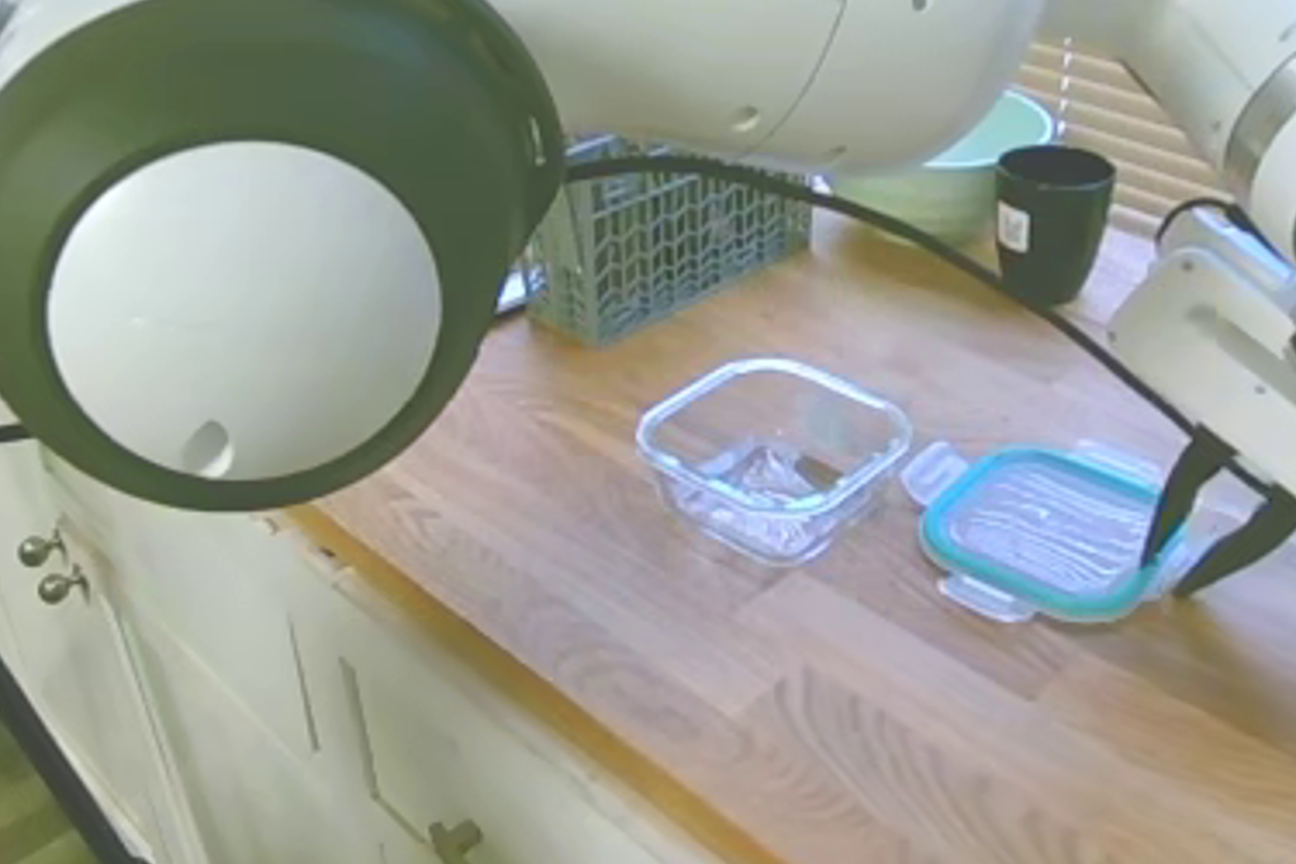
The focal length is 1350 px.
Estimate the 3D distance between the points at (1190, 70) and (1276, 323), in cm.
14.6
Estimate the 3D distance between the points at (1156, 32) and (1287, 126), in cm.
8.0
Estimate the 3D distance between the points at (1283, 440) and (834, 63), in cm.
38.0
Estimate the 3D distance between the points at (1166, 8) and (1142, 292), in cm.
16.2
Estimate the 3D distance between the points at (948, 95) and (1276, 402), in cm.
33.4
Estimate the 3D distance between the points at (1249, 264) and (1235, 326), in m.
0.029
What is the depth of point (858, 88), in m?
0.335
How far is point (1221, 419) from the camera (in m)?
0.634
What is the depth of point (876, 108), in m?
0.343
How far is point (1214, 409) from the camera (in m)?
0.634
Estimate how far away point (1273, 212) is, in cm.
47.6
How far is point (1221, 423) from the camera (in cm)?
63.5
